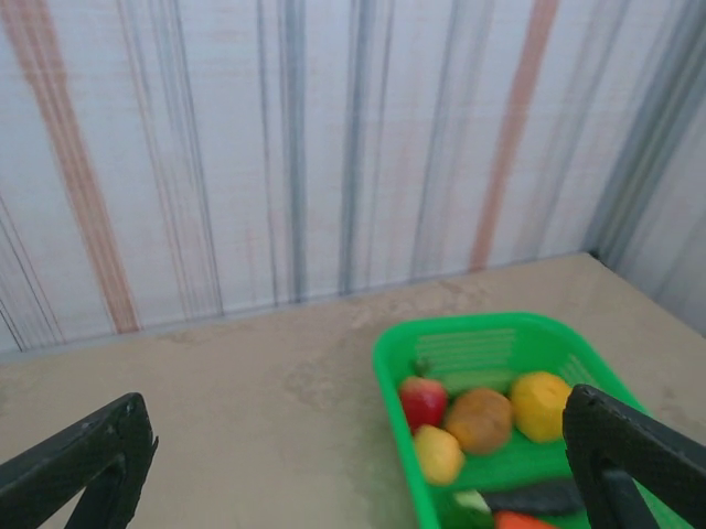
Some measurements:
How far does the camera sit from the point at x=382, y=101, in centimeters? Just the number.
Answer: 58.6
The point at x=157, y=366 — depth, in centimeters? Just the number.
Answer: 57.5
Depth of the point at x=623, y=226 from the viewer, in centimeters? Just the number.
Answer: 84.6
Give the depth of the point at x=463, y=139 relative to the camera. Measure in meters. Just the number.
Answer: 0.661
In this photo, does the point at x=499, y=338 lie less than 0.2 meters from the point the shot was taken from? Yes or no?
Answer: no
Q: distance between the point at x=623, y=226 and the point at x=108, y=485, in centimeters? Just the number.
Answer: 97.4
